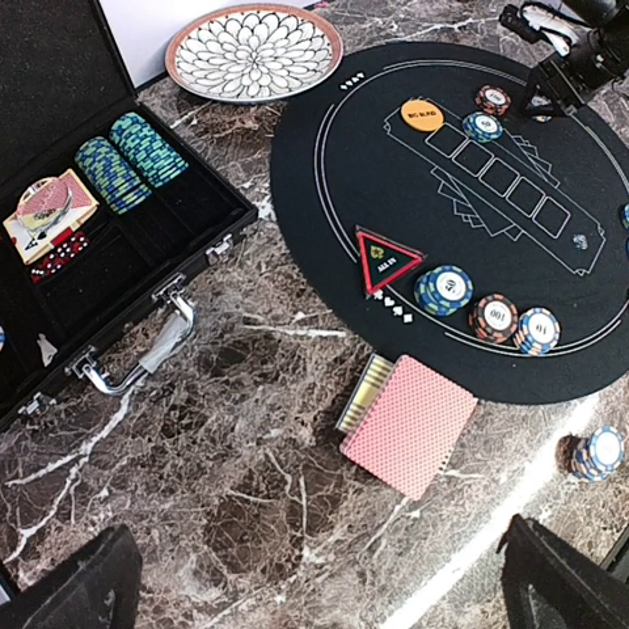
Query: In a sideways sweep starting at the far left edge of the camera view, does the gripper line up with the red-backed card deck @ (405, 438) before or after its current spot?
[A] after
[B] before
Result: A
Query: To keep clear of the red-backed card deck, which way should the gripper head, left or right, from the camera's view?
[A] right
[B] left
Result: B
